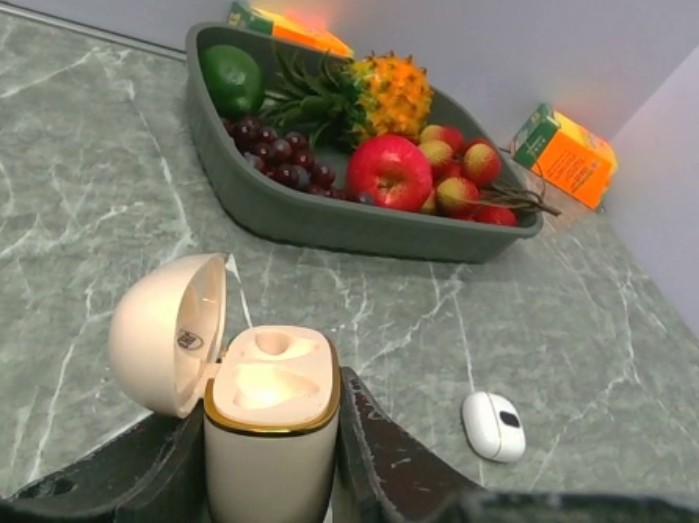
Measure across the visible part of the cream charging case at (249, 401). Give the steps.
Actual span ≈ 5.2 cm
Endpoints: (161, 266), (323, 513)
Apparent span = sqrt((323 - 161)^2 + (513 - 266)^2) = 295 px
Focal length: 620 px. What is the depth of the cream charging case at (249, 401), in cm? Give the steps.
Distance from the camera = focal length * actual span / apparent span = 620 * 5.2 / 295 = 10.9 cm
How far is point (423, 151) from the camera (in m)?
0.594
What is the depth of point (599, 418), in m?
0.541
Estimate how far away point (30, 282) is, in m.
0.376
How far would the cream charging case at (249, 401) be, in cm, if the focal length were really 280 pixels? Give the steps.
Distance from the camera = focal length * actual span / apparent span = 280 * 5.2 / 295 = 4.9 cm
